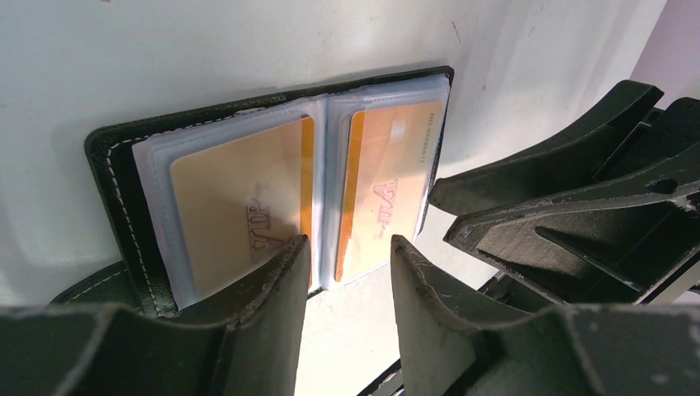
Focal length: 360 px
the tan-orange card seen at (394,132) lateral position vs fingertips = Right 20 mm.
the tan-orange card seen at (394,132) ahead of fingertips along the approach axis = 39 mm.
